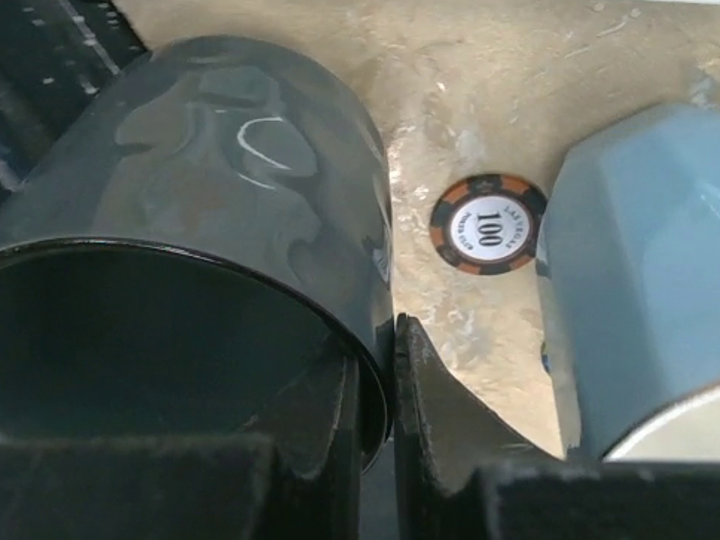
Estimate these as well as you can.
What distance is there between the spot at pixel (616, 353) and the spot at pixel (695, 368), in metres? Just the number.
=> 0.019
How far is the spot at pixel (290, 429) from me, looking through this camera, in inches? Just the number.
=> 3.3
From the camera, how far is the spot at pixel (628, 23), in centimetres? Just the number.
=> 17.1
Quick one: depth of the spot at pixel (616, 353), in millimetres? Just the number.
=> 122
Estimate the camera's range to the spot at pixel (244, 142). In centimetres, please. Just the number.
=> 12.5
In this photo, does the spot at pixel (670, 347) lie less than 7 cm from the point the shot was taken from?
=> No
